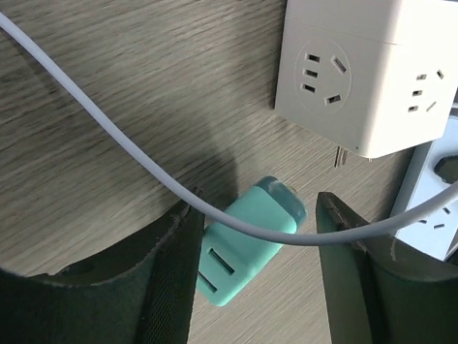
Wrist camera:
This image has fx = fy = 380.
find the forward offset of the adapter at (x=373, y=59) from the fingertips along the gripper's axis
(Unit: meters) Leave out the unit.
Answer:
0.027
Give the lateral move that would center the gripper on the adapter at (x=373, y=59). (Unit: meters)
Answer:
right by 0.039
What is the distance that the fingertips are from the teal plug? (Unit: meters) Leave out the unit.
Answer:
0.026
